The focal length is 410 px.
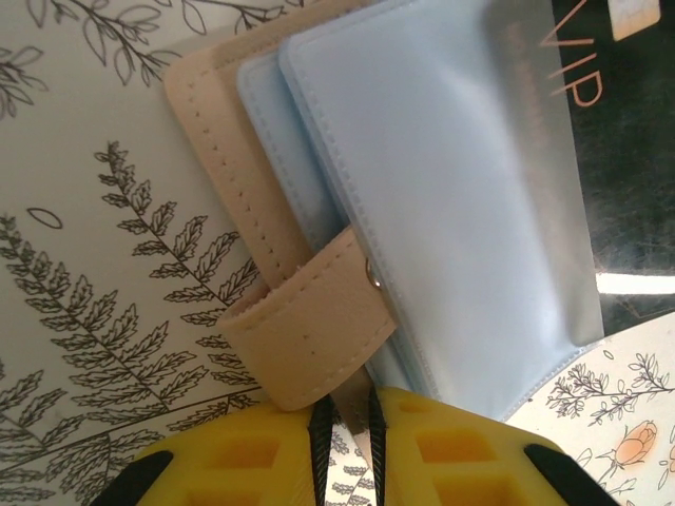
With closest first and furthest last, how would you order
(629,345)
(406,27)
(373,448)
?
(406,27) < (373,448) < (629,345)

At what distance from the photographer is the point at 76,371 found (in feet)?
0.242

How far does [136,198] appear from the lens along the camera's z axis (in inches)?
2.77

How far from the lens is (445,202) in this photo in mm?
76

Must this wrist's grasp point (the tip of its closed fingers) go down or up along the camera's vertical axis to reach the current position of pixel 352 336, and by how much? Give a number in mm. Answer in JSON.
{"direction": "up", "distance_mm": 20}

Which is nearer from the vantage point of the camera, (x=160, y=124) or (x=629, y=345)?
(x=160, y=124)

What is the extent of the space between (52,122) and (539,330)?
4.13 inches

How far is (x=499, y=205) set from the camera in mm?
83

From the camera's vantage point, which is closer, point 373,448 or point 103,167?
point 103,167

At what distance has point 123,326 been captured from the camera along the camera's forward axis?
7.5cm

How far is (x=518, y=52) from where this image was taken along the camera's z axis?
0.077m

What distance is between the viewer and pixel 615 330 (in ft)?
0.342

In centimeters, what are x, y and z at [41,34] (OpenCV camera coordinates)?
(-4.5, -3.3, 6.1)

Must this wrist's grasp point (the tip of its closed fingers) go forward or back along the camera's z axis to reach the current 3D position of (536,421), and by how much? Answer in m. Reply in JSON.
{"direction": "forward", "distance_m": 0.026}

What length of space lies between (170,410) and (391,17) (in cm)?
8.3

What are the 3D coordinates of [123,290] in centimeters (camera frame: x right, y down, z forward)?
(-3.9, 0.7, 7.3)

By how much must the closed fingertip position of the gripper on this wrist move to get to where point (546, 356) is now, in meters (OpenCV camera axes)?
(0.048, -0.009, 0.006)

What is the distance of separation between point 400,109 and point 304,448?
5.7 centimetres

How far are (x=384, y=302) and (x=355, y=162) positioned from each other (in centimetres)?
2.5

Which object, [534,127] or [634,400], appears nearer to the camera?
[534,127]

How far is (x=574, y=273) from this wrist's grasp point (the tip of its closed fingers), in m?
0.061

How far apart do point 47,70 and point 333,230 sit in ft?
0.167

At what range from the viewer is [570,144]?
0.085 meters

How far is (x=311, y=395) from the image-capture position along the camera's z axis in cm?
7.5

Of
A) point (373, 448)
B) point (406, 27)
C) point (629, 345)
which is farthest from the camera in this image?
point (629, 345)

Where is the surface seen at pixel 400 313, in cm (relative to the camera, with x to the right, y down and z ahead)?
(1.1, 1.1, 7.7)

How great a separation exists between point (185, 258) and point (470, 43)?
0.065 m
